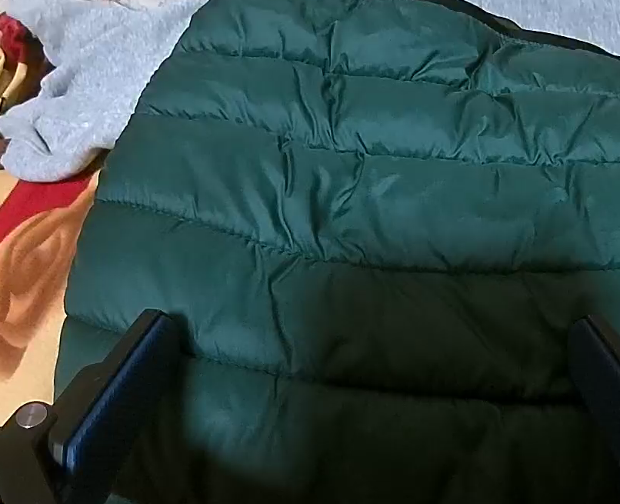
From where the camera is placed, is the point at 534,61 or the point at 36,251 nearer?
the point at 534,61

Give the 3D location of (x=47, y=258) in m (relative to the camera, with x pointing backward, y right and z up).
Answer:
(-0.255, -0.159, -0.009)

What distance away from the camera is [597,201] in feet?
0.401

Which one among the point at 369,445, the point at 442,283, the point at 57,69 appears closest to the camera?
the point at 369,445

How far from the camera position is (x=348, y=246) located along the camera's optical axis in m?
0.140

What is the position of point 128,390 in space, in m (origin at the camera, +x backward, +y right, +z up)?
(-0.093, -0.039, -0.030)

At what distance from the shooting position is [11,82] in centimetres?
39.0

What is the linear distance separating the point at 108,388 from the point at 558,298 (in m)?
0.109

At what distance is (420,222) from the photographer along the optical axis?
13.5 cm

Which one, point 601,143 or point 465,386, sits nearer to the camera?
point 465,386

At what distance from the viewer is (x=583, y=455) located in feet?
0.298

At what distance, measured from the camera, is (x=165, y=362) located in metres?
0.112

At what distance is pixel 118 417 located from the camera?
0.088 m

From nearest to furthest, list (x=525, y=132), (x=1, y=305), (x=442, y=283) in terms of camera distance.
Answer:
1. (x=442, y=283)
2. (x=525, y=132)
3. (x=1, y=305)

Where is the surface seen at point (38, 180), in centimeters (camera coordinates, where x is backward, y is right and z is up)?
(-31.3, -20.6, 4.6)

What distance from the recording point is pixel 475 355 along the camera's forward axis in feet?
0.358

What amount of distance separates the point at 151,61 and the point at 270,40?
0.671 feet

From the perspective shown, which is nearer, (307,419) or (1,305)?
(307,419)

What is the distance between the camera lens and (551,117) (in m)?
0.146

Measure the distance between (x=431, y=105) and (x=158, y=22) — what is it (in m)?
0.316

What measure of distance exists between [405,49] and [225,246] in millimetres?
106

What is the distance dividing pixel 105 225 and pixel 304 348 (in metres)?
0.077

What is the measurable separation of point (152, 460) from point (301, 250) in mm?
73
